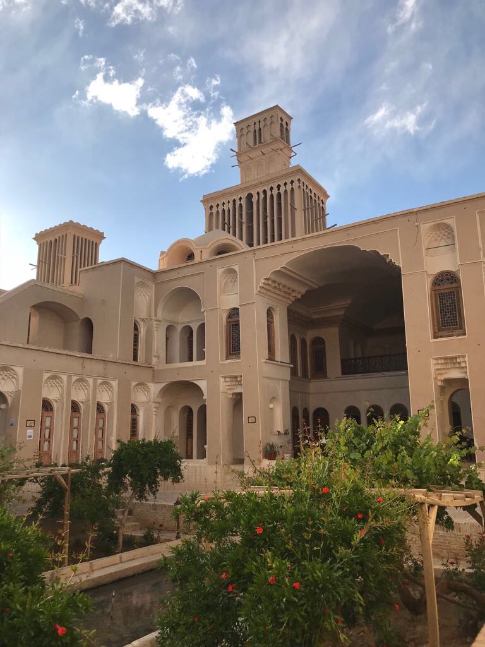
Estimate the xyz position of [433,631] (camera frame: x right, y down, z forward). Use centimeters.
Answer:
(210, 339, 598)

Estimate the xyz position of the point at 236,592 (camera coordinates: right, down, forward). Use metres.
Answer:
(-0.05, 2.47, 4.98)

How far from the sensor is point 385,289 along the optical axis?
26.4m

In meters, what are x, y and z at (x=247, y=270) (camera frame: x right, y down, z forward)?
(0.19, -2.11, 21.50)

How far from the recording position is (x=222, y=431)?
20.8 m

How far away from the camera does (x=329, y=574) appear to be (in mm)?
4453

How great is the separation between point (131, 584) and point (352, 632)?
18.1ft

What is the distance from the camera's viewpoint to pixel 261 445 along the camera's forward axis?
19.3m

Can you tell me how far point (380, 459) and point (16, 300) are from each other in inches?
704

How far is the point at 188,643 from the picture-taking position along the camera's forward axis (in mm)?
4945

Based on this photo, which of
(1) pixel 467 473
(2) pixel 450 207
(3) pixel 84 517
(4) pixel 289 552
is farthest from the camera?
(2) pixel 450 207

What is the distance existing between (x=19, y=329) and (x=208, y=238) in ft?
39.5

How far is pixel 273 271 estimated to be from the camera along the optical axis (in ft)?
69.0

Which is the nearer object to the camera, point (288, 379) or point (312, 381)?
point (288, 379)

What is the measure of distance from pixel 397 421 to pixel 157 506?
9000 mm

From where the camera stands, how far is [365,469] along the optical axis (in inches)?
255

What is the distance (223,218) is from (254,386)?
83.9 feet

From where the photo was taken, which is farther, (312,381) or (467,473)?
(312,381)

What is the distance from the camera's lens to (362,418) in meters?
25.1

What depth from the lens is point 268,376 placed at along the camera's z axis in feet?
68.9

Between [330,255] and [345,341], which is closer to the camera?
[330,255]

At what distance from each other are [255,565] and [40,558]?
2024 mm

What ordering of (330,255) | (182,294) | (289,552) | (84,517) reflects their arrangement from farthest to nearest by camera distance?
(182,294), (330,255), (84,517), (289,552)
